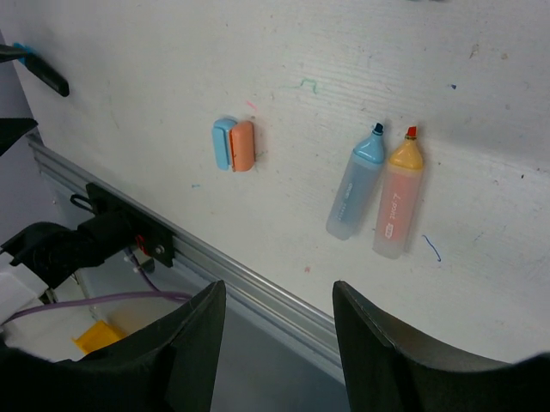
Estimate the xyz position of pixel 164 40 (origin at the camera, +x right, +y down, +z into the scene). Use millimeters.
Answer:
(-110, -160, 313)

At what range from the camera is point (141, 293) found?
64.5cm

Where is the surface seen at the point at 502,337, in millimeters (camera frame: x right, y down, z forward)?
(167, 96, 252)

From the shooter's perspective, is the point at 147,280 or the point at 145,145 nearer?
the point at 145,145

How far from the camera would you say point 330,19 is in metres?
0.22

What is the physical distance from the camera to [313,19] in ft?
0.73

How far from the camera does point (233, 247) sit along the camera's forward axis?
40.7cm

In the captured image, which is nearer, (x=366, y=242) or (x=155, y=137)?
(x=366, y=242)

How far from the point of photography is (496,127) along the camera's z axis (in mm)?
192

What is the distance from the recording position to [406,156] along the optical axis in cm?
22.0

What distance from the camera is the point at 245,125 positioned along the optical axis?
11.43 inches

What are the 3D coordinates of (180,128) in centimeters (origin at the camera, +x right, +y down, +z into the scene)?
(-10.9, -8.9, 36.1)

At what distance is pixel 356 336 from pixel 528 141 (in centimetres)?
16.1

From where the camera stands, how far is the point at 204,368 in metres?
0.10

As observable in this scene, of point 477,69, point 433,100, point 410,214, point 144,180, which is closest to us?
point 477,69

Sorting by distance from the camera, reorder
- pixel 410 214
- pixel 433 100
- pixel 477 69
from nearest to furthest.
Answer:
1. pixel 477 69
2. pixel 433 100
3. pixel 410 214

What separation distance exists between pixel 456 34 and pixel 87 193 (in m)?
0.57

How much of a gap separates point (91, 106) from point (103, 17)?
0.444 feet

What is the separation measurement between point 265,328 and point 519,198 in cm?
33.5

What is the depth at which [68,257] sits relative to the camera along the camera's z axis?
0.44m

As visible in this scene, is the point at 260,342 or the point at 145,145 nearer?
the point at 145,145

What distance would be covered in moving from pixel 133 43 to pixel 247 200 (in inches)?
7.75

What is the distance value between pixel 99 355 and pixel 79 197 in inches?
22.44
